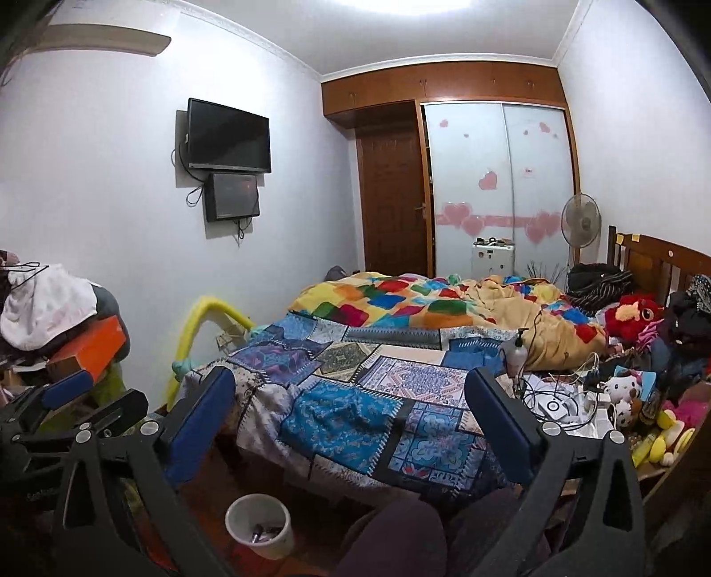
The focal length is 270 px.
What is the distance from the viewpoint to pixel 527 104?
5.506 feet

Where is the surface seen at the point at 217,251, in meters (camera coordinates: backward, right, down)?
(-1.498, -0.773, -0.254)

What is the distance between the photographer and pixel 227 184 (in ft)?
4.635

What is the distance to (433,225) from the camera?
2.429 m

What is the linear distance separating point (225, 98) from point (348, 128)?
2.009 meters

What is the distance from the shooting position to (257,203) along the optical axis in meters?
1.669

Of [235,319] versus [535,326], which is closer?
[535,326]

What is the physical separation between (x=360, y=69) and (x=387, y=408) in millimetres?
3032

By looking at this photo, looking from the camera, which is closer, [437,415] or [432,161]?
[437,415]

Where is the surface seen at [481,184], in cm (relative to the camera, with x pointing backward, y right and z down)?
(-214.1, 121.9, -99.2)

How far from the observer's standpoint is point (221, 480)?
0.815 metres

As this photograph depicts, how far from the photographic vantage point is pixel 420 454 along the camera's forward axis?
504 millimetres

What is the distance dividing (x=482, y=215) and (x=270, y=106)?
2.051 m

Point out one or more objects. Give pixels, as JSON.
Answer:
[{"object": "fan", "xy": [579, 222]}]

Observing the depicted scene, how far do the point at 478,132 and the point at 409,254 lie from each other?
1667mm

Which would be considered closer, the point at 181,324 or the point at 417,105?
the point at 181,324

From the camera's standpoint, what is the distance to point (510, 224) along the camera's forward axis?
213.4 centimetres

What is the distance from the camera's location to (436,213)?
7.823 ft
